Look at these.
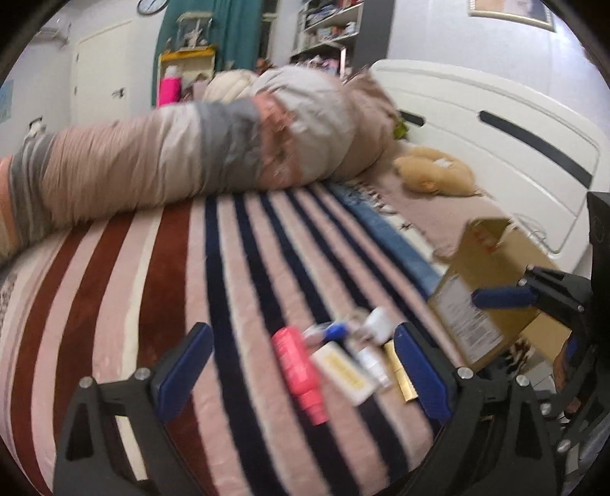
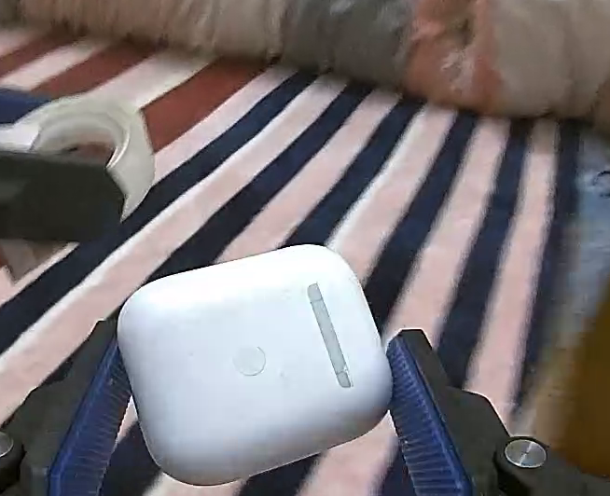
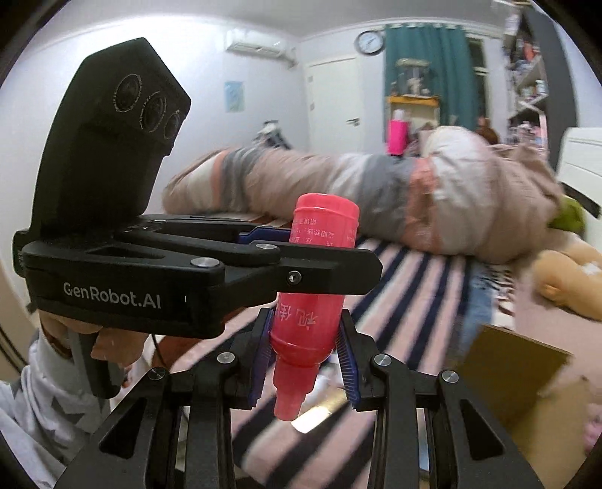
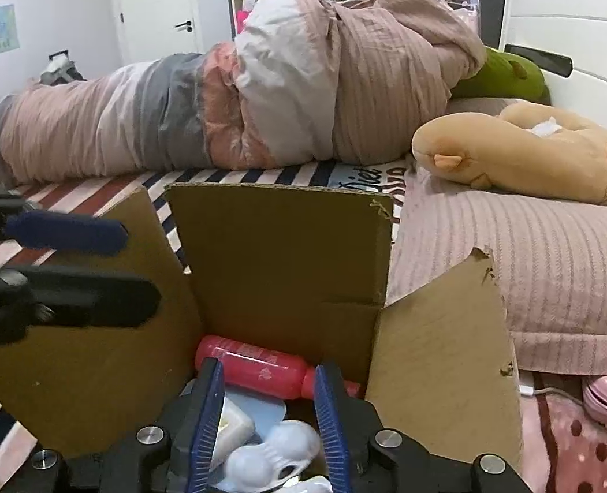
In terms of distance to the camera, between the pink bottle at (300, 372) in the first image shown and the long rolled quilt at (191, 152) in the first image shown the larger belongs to the long rolled quilt.
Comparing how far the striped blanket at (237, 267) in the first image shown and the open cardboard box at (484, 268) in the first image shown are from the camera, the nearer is the open cardboard box.
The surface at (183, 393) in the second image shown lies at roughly 9.9 centimeters from the camera.
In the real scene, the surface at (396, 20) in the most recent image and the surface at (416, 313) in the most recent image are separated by 57.6 centimeters, point to point.
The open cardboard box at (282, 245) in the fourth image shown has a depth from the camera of 19.7 centimeters.
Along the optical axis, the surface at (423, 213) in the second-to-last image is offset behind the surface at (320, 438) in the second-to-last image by 34.0 centimeters.
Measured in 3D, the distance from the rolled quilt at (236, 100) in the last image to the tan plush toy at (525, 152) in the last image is 49.3 centimeters.
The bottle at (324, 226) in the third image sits 9.9 centimeters from the camera.
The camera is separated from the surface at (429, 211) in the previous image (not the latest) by 55.6 centimeters.
